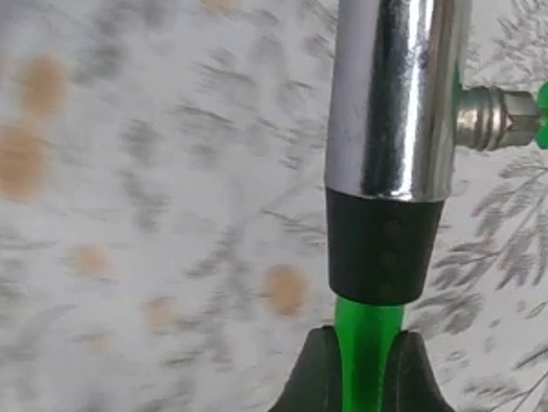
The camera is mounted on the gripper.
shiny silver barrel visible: Yes
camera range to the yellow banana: Not in this picture
